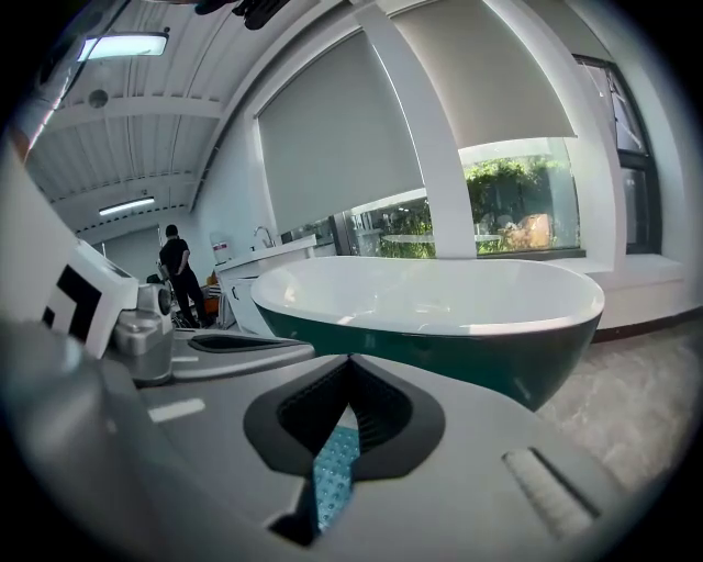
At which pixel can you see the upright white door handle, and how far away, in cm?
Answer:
can't see any upright white door handle
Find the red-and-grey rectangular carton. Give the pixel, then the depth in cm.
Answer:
red-and-grey rectangular carton not found
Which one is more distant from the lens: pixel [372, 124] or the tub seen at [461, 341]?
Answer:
pixel [372, 124]
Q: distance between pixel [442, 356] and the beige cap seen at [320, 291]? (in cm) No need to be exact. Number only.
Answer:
not in this picture
